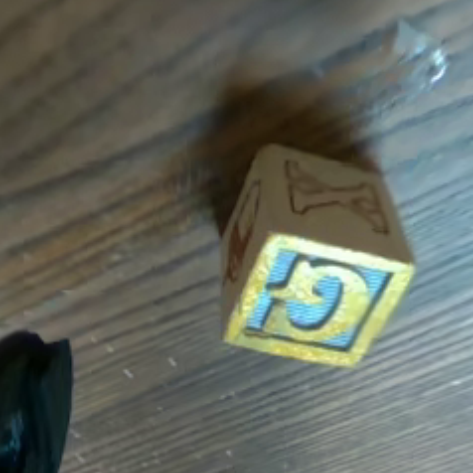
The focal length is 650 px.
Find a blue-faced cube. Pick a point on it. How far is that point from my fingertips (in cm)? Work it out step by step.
Where the fingertips would meet: pixel (278, 370), depth ≈ 9.5 cm
Blue-faced cube: pixel (315, 249), depth ≈ 11.5 cm
Ahead = object depth - fingertip depth = 11.5 - 9.5 = 2.0 cm
Right of the fingertips ≈ 0.6 cm
Down from the fingertips ≈ -1.5 cm
Total distance = sqrt(ahead^2 + right^2 + down^2) = sqrt(2.0^2 + 0.6^2 + (-1.5)^2) = 2.6 cm
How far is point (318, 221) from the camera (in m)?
0.119
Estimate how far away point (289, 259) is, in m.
0.115
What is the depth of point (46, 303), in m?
0.160
